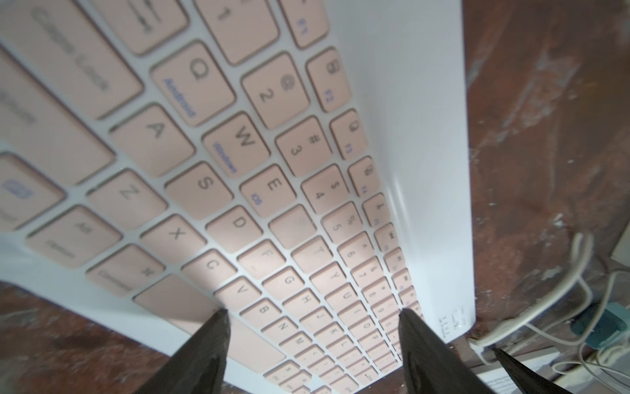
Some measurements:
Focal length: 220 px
Operator: Where is the pink keyboard at 238,170 left-right relative to the gripper fingers, and how far?
a: right by 2.3 cm b: left by 2.3 cm
Robot: b
Operator: Looking at the wrist feed, should the fingers be moved up or down to point at the pink keyboard at 238,170?
a: down b: up
Robot: b
Operator: Depth estimate for the pink keyboard at 238,170, please.
a: 4.5 cm b: 15.9 cm c: 10.4 cm d: 6.8 cm
Robot: d
